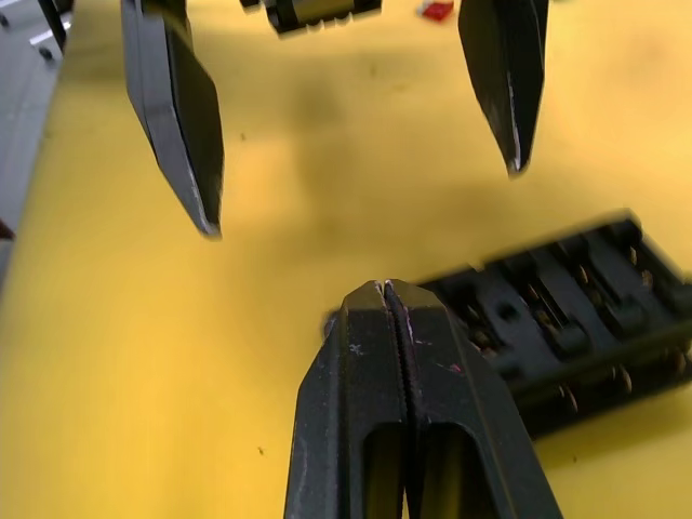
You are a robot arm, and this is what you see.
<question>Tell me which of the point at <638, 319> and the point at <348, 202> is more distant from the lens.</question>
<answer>point at <348, 202></answer>
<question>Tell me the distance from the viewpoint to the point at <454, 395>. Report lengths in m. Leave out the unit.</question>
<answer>0.06</answer>
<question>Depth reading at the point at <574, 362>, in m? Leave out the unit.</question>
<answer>0.10</answer>
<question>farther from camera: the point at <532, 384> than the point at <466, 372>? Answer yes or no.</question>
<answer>yes</answer>
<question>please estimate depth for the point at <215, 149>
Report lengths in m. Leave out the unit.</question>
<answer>0.12</answer>
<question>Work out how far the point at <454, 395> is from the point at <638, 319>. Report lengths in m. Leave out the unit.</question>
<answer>0.07</answer>
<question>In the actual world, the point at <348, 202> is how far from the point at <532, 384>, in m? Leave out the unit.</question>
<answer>0.09</answer>
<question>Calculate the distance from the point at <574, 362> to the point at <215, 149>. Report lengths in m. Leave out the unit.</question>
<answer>0.11</answer>
